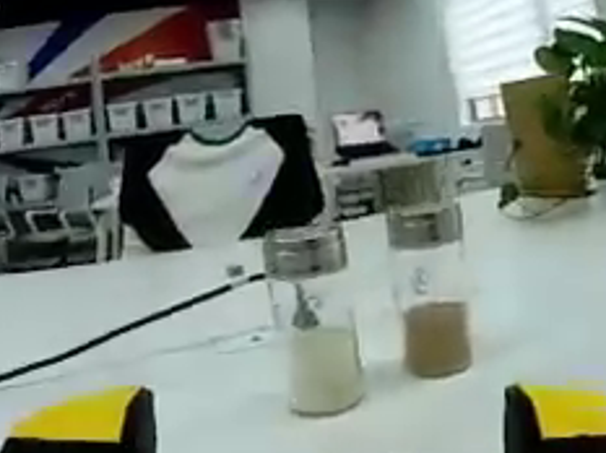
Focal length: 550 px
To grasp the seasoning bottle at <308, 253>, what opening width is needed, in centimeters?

4.6cm.

